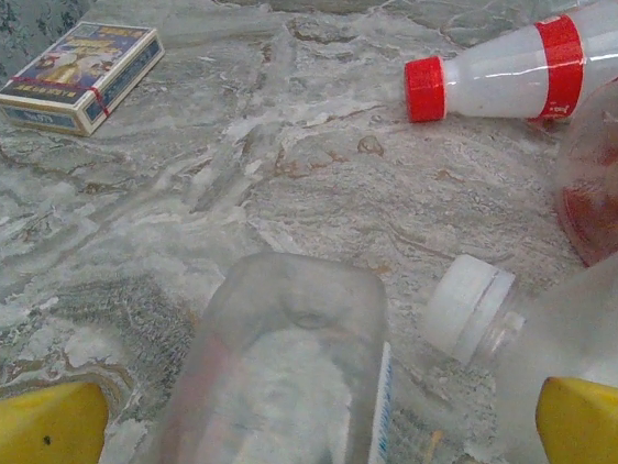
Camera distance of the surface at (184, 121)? 0.249 m
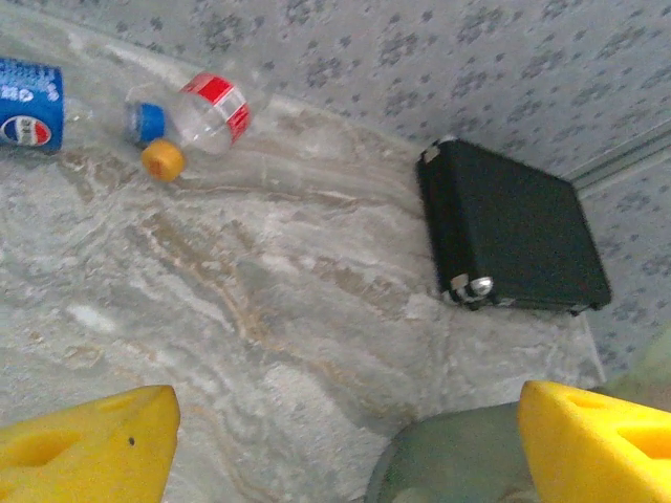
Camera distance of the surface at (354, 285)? 0.424 m
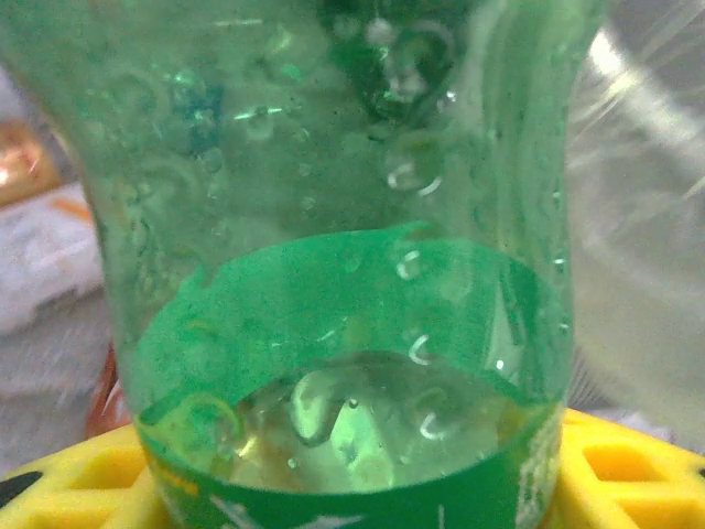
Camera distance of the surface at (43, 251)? 0.247 m
